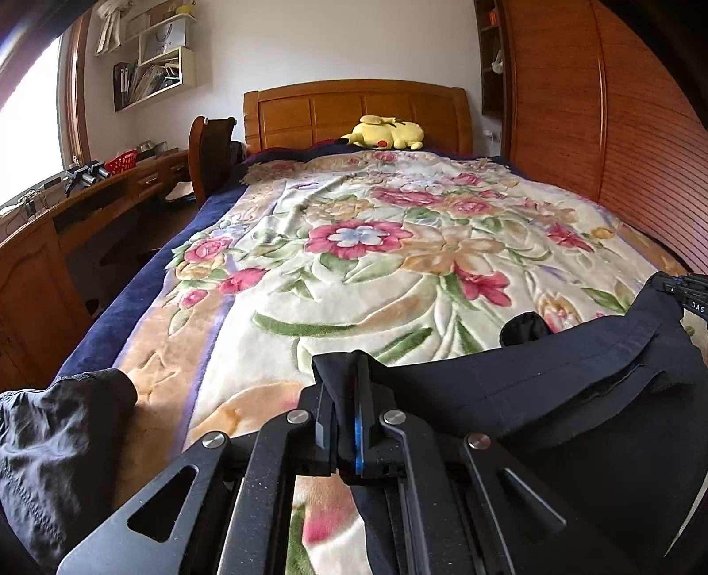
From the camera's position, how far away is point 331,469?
0.208ft

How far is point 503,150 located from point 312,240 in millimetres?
1425

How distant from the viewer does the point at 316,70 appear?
1214 mm

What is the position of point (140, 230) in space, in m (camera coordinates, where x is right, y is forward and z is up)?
(-0.942, 0.954, 0.307)

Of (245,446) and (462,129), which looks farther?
(462,129)

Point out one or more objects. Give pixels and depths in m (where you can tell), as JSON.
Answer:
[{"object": "slatted wooden wardrobe", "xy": [620, 133]}, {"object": "wooden headboard", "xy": [354, 111], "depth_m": 1.320}, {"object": "floral blanket", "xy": [376, 248], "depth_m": 0.465}, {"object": "yellow plush toy", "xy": [387, 133], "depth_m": 1.229}, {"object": "large dark navy garment", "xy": [553, 389]}, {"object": "wooden desk", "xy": [89, 208]}]

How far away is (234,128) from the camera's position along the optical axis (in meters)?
1.337

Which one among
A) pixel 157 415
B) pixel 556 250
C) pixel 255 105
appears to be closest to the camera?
pixel 157 415

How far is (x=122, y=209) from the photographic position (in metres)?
0.838

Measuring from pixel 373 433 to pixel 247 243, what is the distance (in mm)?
524

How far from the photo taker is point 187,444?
187 millimetres

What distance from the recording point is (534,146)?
100.1 cm

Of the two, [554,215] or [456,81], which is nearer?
[554,215]

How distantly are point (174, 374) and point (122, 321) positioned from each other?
0.604 ft

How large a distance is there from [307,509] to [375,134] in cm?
146.9

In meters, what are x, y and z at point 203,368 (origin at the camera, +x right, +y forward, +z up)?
(-0.156, 0.262, -0.077)

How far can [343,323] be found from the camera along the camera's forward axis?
31.2 cm

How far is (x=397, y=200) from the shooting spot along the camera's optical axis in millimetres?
715
